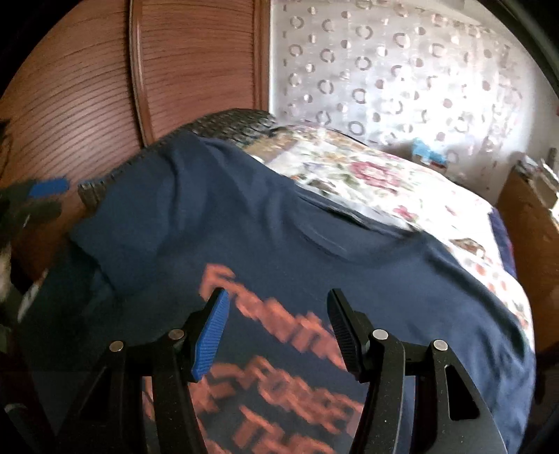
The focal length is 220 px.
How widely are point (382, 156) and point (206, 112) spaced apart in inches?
37.33

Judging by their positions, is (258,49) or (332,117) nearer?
(258,49)

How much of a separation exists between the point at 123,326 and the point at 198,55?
1.002 metres

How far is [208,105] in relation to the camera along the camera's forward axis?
871 millimetres

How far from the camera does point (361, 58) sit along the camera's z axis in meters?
1.291

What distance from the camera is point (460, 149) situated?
128.8 cm

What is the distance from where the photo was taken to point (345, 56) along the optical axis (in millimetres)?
1340

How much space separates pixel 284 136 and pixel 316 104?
39.53 inches

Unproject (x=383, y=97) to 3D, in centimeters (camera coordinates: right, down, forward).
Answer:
(84.8, -115.7, 142.5)

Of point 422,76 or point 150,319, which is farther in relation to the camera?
point 422,76

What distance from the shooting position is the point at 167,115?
0.717 metres

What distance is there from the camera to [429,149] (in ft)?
4.596

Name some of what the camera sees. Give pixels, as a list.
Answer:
- T-shirt [280, 227]

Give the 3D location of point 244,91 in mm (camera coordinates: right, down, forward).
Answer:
(-167, -795, 1012)

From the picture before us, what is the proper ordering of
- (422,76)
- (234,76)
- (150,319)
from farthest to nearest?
(422,76)
(234,76)
(150,319)

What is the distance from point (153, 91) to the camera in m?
0.603

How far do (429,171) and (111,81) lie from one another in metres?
1.530

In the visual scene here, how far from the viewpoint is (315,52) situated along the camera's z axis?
1430mm
